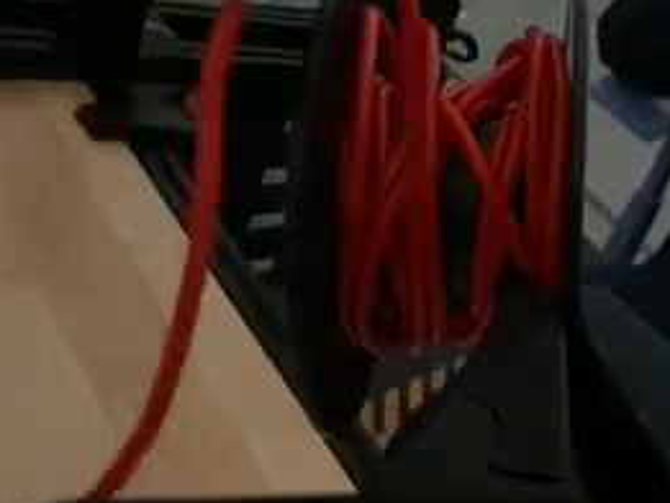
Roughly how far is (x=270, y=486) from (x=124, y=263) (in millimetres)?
126

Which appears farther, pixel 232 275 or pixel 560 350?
pixel 232 275

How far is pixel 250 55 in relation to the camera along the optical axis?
56.0 cm

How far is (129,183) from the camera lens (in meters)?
0.441

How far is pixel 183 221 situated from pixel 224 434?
129 mm

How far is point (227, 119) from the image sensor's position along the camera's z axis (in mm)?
565

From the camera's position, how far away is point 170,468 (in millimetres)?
322

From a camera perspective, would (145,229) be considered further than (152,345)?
Yes

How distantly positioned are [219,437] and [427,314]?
0.239m

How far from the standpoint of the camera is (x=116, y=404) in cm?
33.6

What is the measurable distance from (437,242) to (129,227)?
32.3cm

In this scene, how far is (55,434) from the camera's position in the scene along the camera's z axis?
31.8 cm

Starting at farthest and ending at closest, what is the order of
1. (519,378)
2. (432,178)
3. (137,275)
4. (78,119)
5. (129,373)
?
1. (78,119)
2. (137,275)
3. (129,373)
4. (432,178)
5. (519,378)

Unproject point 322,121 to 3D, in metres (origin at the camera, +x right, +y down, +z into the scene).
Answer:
(-0.001, -0.017, 0.112)

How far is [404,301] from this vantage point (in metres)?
0.116

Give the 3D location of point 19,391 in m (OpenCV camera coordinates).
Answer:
(-0.110, 0.049, 0.326)

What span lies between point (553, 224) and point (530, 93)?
19 millimetres

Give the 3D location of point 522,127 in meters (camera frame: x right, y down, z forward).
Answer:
(0.025, -0.017, 0.108)

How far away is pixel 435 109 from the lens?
0.109 metres

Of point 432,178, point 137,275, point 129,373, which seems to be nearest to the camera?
point 432,178

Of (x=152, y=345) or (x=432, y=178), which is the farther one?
(x=152, y=345)

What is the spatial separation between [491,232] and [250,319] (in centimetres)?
29.5

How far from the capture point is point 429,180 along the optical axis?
10.7 centimetres
